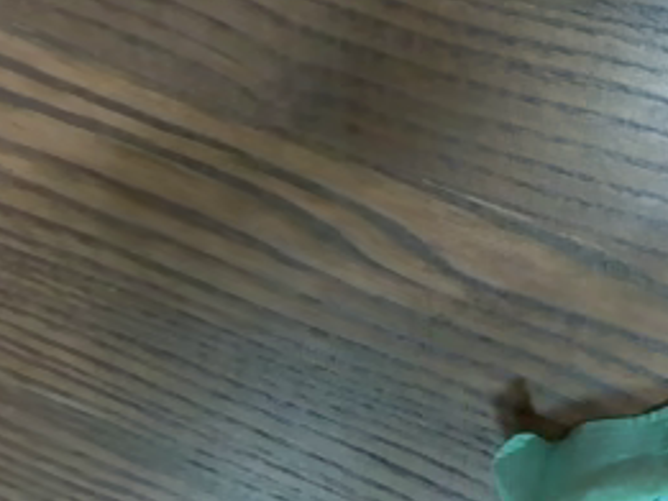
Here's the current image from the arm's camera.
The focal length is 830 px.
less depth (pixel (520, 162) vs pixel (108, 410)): pixel (520, 162)
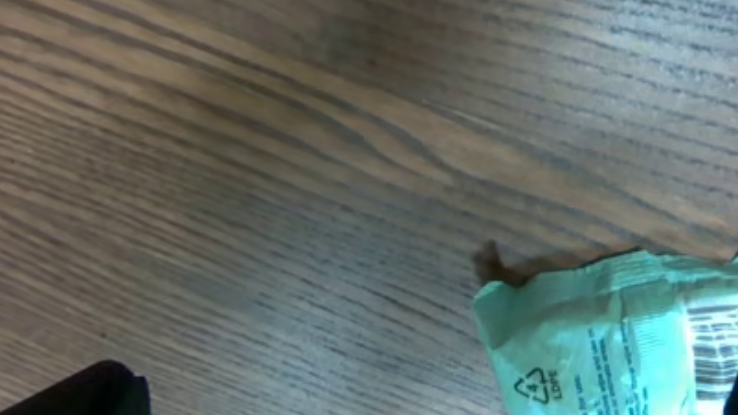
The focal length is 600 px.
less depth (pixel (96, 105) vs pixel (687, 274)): pixel (687, 274)
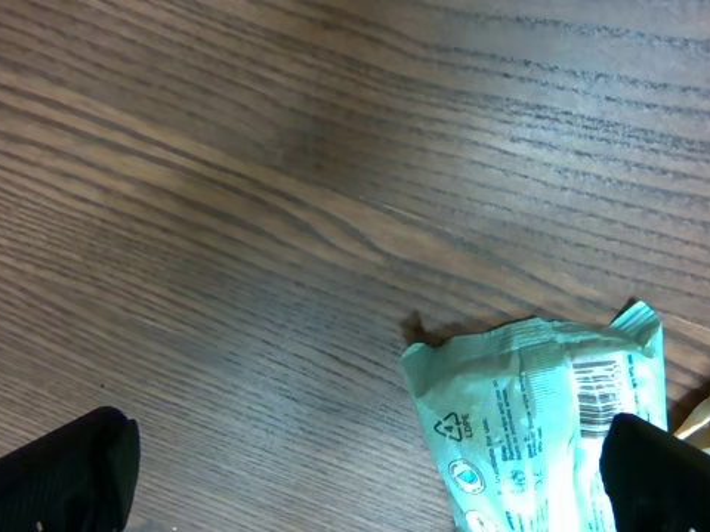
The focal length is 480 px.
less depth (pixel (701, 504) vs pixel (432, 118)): pixel (701, 504)
